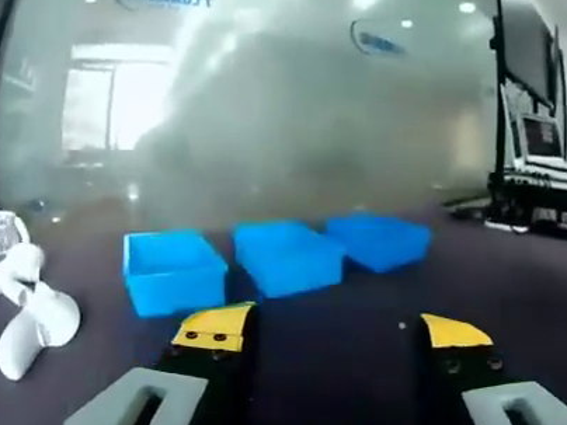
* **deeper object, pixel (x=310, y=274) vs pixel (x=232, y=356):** pixel (x=310, y=274)
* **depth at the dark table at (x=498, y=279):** 360 mm
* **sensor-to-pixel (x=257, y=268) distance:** 381 mm
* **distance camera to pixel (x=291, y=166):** 736 mm
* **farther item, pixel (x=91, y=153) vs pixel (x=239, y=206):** pixel (x=239, y=206)
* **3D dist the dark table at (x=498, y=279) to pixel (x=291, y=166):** 533 mm
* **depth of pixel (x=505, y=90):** 635 mm
